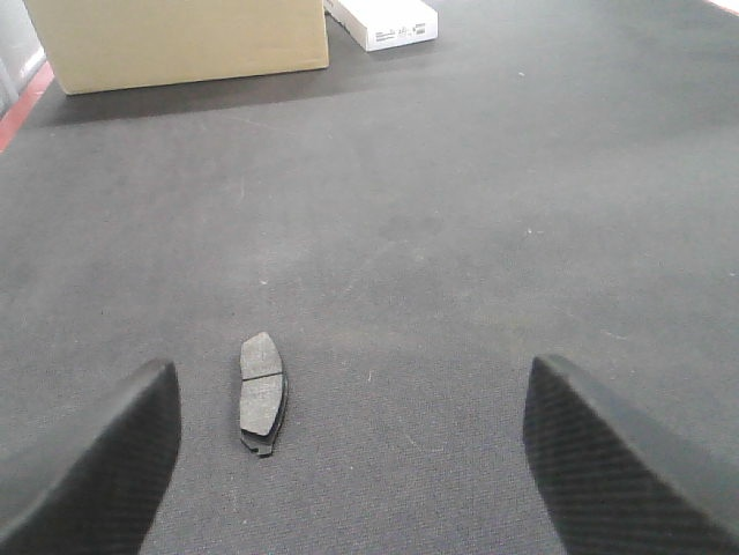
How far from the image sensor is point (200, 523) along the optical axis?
380 mm

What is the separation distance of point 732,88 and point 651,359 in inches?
22.24

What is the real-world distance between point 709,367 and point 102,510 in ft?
1.553

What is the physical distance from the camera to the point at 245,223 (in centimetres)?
64.8

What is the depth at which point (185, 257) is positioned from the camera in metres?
0.606

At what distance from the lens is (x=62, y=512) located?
0.247 feet

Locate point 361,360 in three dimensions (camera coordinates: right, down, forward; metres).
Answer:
(0.005, 0.090, 0.475)

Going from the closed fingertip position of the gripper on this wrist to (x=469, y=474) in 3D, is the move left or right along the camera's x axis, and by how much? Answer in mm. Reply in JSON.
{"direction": "right", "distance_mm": 77}

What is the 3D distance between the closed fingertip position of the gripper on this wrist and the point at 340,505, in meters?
0.295

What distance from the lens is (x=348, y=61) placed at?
1.011m

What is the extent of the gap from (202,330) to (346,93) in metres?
0.521

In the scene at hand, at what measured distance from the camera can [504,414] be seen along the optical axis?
42.5cm

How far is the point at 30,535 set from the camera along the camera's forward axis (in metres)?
0.067

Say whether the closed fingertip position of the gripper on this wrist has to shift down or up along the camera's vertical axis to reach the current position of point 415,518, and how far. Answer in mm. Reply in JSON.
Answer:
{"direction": "down", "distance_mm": 141}

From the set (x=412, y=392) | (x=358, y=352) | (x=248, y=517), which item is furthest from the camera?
(x=358, y=352)

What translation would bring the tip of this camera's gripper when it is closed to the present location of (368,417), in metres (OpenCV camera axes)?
(0.009, 0.095, 0.311)

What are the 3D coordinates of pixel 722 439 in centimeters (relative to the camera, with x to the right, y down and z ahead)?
(25.1, 12.9, 39.4)

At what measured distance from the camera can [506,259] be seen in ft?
1.834

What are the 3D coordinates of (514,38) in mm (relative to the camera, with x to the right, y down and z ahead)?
(284, -383, 1031)

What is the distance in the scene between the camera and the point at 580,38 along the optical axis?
3.303 ft

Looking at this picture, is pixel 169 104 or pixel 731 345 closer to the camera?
pixel 731 345

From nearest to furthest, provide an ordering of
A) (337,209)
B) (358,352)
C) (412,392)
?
(412,392), (358,352), (337,209)

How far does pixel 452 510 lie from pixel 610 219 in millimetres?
363

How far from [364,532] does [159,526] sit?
0.135m

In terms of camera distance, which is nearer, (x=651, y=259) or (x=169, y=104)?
(x=651, y=259)

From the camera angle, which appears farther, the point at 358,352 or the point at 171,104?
the point at 171,104

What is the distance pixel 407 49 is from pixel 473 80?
0.609ft
